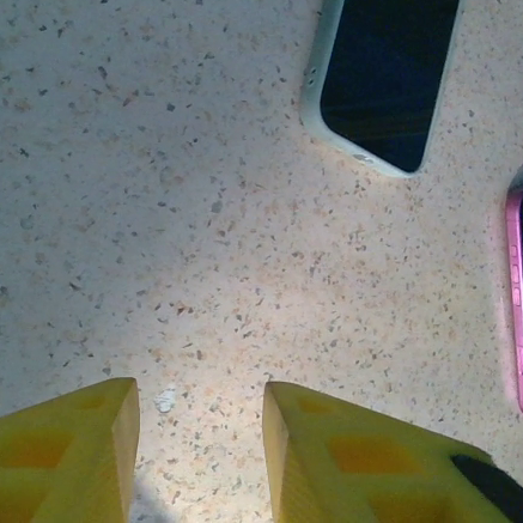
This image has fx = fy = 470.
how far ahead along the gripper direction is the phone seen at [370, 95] Estimated 0.135 m.
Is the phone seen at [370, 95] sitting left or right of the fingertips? Hmm, right.
